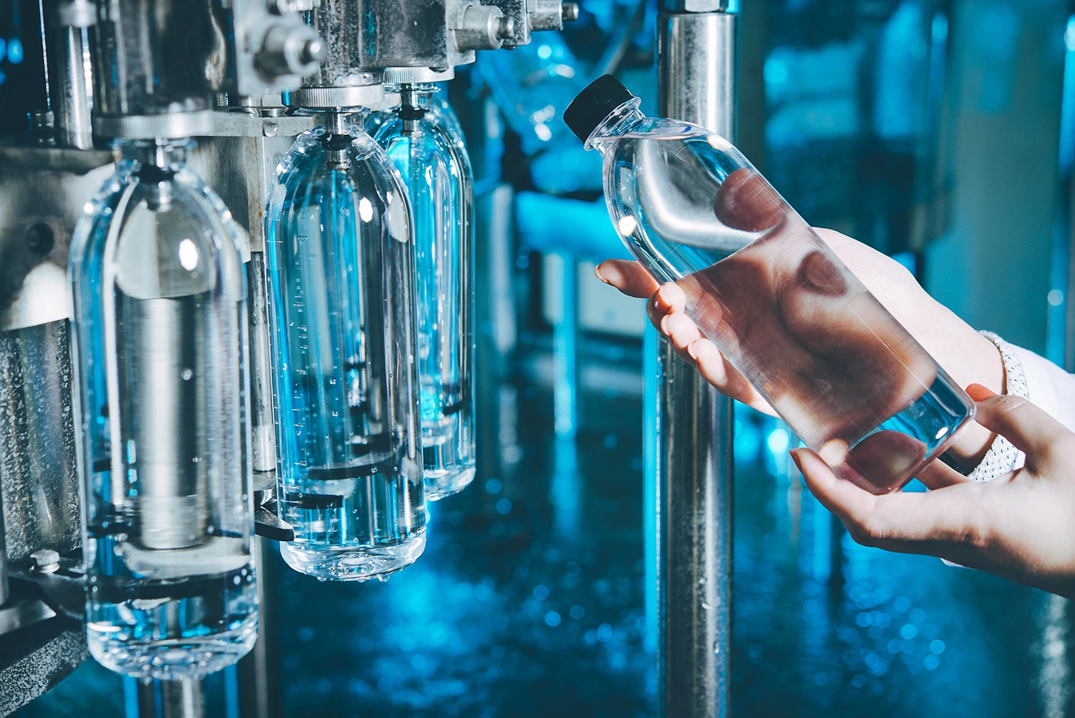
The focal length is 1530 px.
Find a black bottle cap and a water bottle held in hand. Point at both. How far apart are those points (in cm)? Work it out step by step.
Black bottle cap: pixel (595, 105), depth ≈ 64.7 cm
Water bottle held in hand: pixel (771, 292), depth ≈ 71.0 cm
Difference in the image plane ≈ 11.4 cm
Depth difference = 71.0 − 64.7 = 6.3 cm
Straight-line distance = √(difference in the image plane² + depth difference²) = √(11.4² + 6.3²) = 13.0 cm
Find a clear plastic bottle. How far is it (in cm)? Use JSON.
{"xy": [161, 421], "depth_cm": 54.2}
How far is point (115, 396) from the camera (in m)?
0.538
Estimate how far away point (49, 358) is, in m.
0.592
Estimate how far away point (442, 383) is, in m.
0.706
